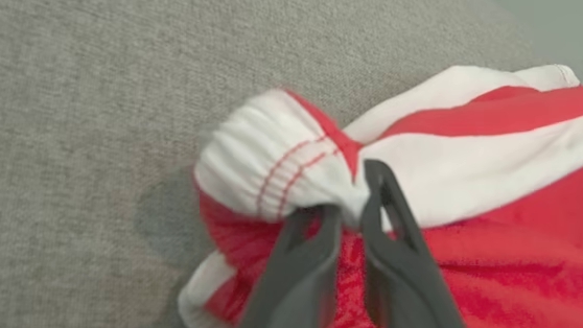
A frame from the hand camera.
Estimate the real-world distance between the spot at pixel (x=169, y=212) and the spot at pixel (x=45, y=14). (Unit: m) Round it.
0.06 m
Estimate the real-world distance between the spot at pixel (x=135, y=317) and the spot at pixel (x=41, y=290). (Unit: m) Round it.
0.02 m
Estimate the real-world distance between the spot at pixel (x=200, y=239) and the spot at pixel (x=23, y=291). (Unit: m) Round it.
0.04 m
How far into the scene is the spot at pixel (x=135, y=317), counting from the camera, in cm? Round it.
11 cm
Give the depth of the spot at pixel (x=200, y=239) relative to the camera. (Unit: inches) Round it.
5 in
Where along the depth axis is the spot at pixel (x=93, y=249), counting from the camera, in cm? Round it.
11 cm
